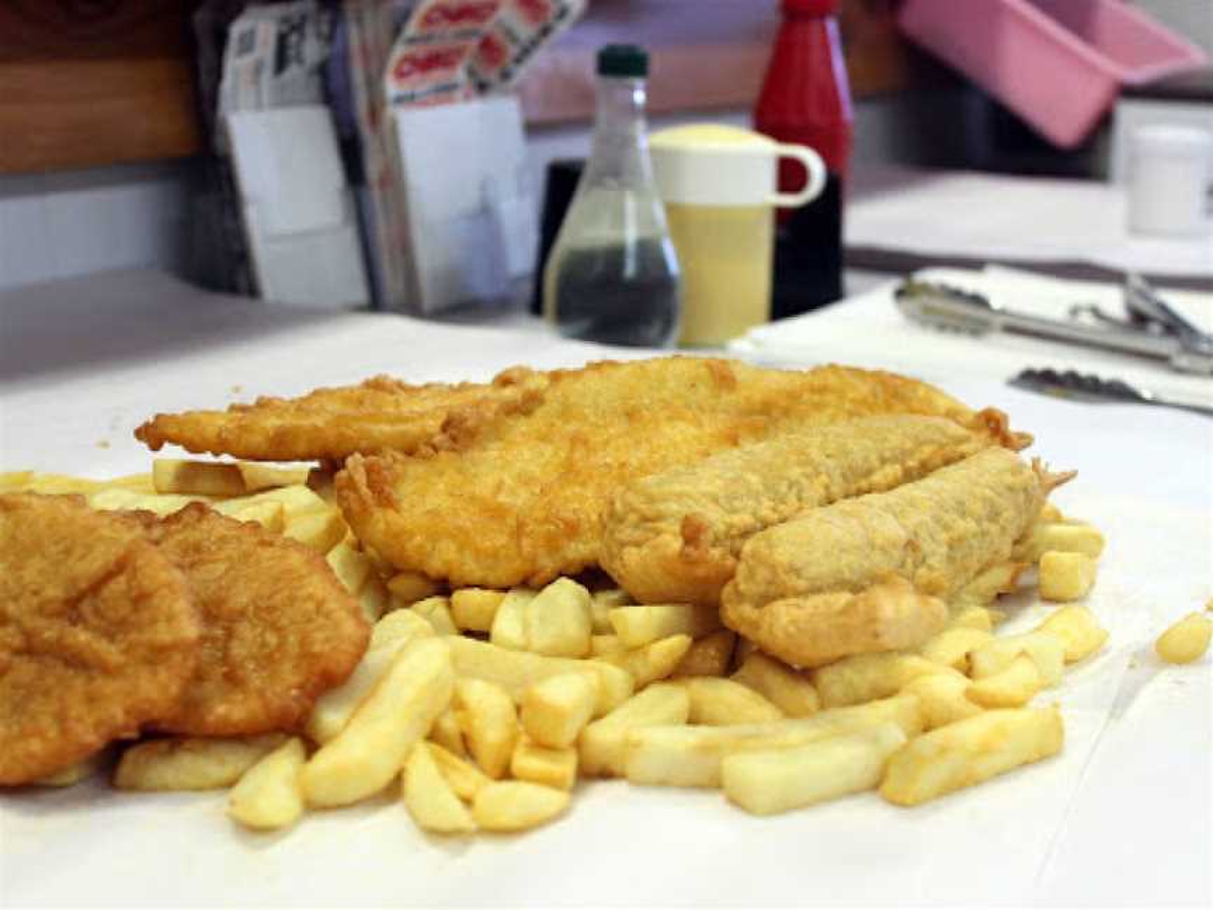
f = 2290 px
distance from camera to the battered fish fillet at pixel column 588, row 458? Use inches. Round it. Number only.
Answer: 33
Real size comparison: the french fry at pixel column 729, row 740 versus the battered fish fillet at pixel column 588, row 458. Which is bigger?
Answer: battered fish fillet
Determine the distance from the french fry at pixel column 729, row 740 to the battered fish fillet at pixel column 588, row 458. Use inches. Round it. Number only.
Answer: 6
